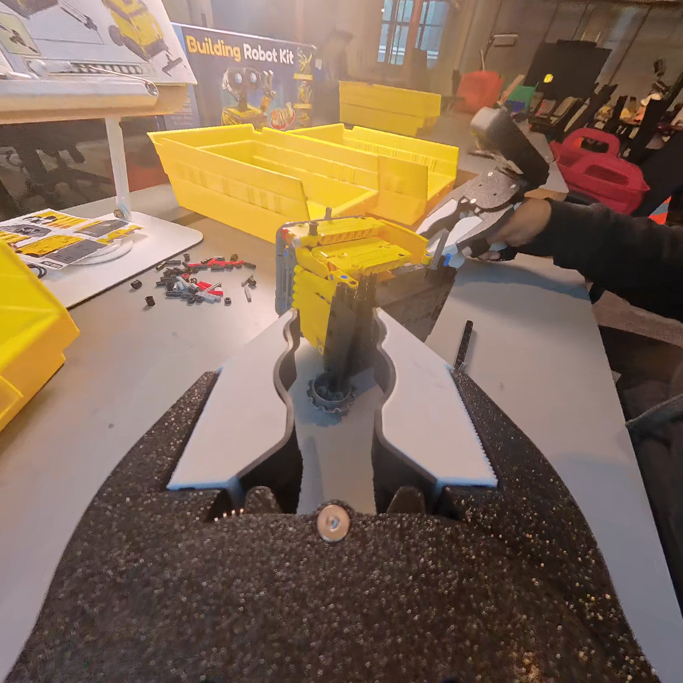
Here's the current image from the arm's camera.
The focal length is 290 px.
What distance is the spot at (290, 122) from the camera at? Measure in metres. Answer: ~0.62 m.
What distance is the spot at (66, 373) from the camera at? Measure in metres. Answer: ~0.23 m.
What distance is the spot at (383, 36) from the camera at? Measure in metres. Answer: ~3.42 m.
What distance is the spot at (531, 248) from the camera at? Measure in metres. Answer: ~0.40 m.
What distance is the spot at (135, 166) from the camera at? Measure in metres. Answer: ~1.90 m.
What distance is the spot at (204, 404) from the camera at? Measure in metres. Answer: ~0.08 m.
